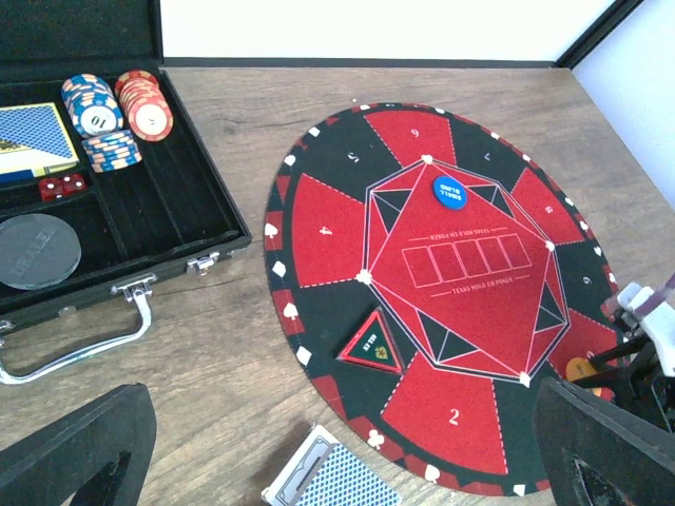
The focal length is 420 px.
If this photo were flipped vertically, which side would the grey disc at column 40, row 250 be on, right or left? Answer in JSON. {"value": "left"}
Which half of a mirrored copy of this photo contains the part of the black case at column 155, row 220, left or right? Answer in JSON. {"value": "right"}
